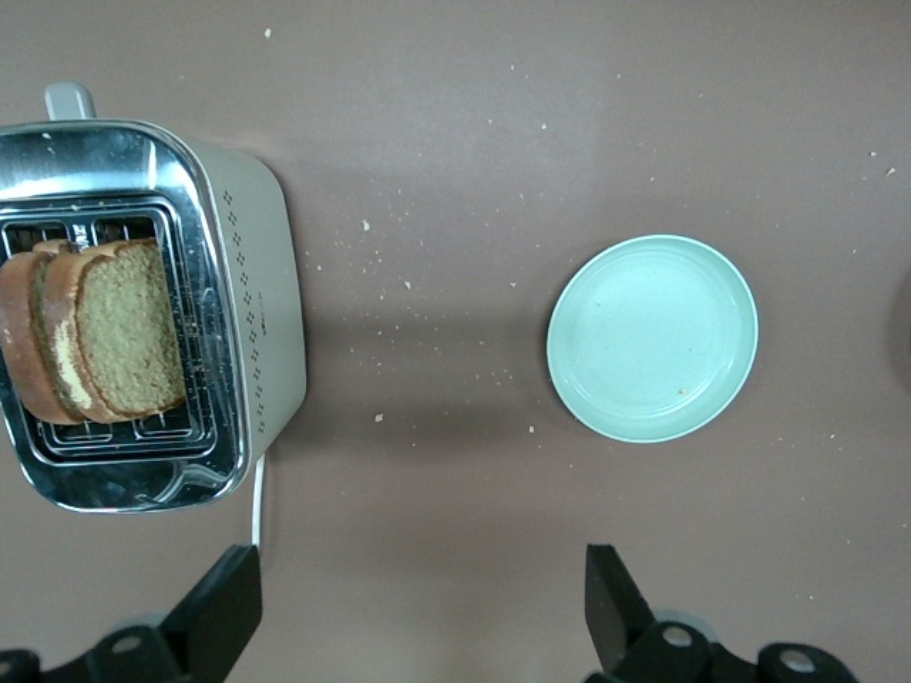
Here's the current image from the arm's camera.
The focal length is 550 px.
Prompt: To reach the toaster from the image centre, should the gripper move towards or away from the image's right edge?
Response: away from

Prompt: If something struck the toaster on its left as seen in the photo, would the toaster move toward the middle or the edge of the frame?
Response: the middle

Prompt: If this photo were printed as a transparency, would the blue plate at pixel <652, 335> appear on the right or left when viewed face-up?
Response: right

